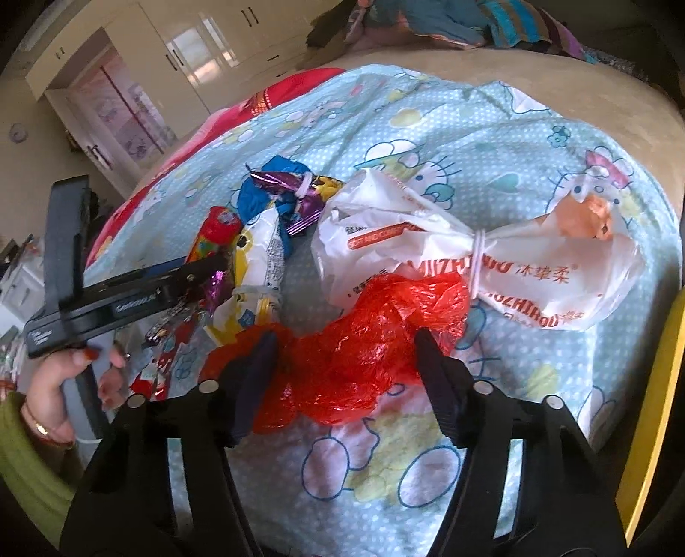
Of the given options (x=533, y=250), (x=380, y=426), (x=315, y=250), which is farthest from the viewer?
(x=315, y=250)

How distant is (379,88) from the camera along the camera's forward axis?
348 millimetres

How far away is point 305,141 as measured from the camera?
1.014ft

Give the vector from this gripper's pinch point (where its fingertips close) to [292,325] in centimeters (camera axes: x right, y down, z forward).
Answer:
(-3.1, -0.5, 2.6)

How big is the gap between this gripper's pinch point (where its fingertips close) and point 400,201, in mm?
81

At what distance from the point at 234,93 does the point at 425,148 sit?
2611 millimetres

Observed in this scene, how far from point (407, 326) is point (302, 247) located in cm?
11.5

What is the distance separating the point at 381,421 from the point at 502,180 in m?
0.18

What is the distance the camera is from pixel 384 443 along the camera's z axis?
107mm

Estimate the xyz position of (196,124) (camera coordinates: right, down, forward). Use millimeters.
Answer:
(-1416, -1440, 1981)

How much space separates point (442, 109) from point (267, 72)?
102.14 inches

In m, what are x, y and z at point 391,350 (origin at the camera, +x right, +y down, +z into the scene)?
(0.019, 0.030, 0.098)

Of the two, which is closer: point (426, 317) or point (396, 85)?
point (426, 317)

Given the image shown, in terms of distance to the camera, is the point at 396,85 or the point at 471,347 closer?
the point at 471,347

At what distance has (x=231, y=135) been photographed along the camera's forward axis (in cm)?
42.4

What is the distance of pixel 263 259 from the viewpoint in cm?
16.6

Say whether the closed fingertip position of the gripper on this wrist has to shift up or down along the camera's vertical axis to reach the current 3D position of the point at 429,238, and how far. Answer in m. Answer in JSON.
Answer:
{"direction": "up", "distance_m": 0.051}

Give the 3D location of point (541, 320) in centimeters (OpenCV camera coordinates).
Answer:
(8.7, 2.1, 9.0)

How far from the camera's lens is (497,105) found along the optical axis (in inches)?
8.06

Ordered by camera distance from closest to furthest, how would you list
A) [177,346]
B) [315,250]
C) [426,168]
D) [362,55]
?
[315,250] → [177,346] → [426,168] → [362,55]

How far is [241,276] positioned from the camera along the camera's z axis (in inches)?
6.23

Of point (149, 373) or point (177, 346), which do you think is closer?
point (149, 373)

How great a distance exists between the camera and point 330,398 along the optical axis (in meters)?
0.09

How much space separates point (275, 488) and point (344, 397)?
7.1 centimetres

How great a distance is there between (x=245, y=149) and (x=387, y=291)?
1.331ft

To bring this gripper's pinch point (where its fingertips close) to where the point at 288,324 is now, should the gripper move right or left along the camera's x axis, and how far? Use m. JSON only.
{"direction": "left", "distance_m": 0.034}

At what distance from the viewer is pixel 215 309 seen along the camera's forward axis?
15.0 centimetres
